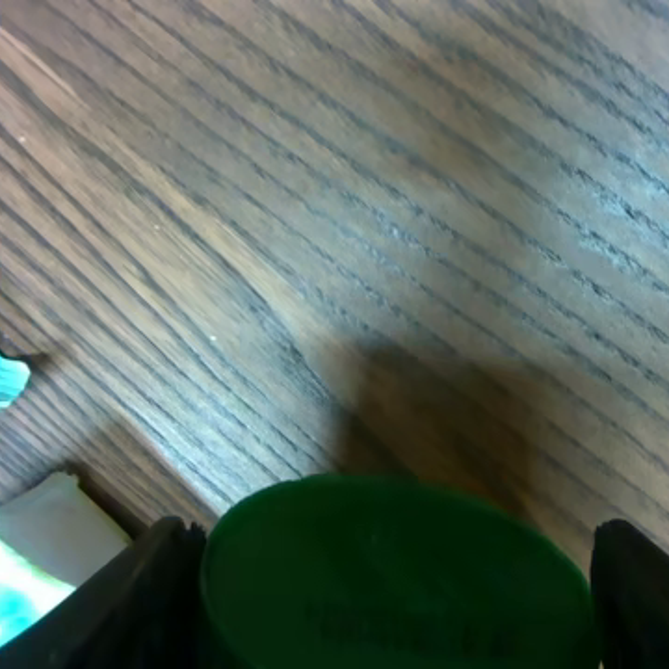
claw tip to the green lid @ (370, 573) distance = 0.4 inches
